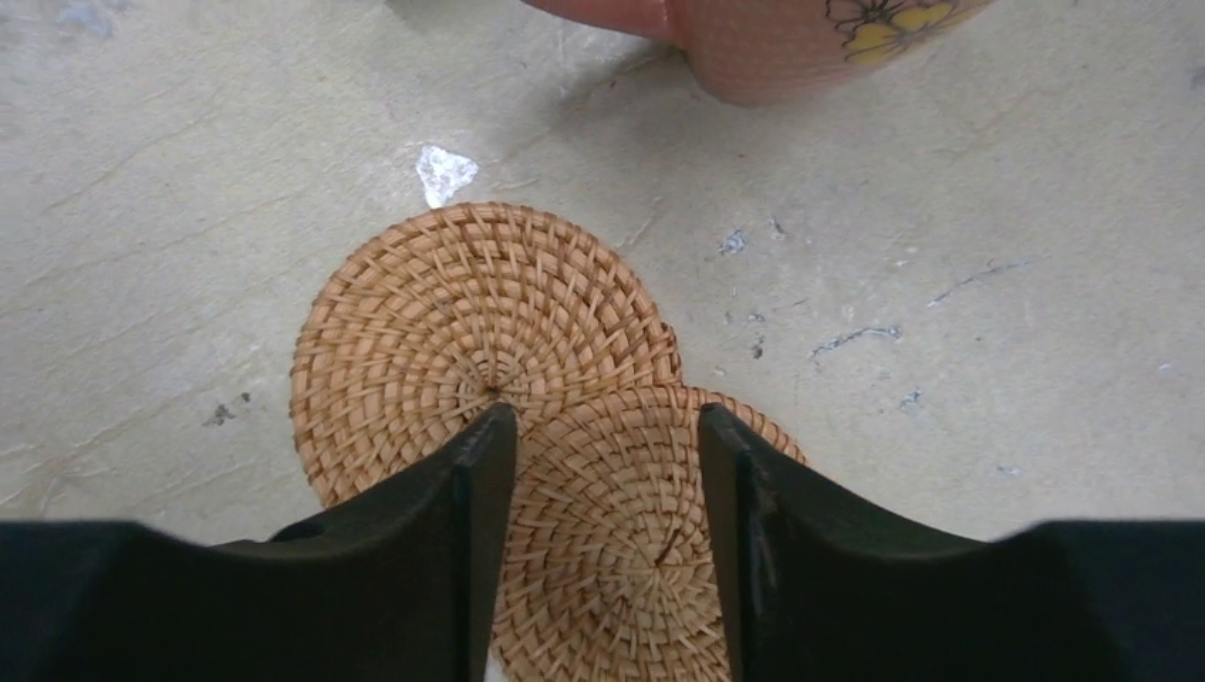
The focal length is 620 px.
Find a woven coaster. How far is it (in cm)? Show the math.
Position in the image: (483, 309)
Opposite edges: (293, 389), (629, 270)
Size in pixels = √((629 − 293)² + (389 − 270)²) = 356 px
True size ≈ 9.8 cm
Distance from the camera = focal length × true size / size in pixels = 620 × 9.8 / 356 = 17.1 cm
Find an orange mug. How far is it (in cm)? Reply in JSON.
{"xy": [772, 49], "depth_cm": 12.9}
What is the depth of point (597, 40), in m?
0.177
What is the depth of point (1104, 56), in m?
0.187
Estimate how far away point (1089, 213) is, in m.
0.186
